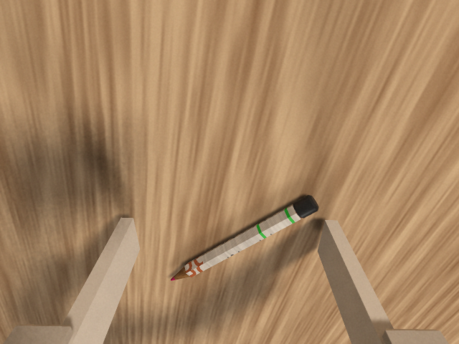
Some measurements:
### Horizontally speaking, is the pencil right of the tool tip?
yep

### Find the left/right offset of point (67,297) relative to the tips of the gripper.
0.103 m to the left

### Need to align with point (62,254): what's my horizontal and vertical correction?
0.094 m to the left / 0.026 m down

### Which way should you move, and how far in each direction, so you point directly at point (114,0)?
0.037 m to the left / 0.095 m up

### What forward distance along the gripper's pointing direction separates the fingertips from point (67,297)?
0.010 m

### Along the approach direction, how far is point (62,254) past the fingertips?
0.010 m

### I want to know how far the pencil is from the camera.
0.129 m

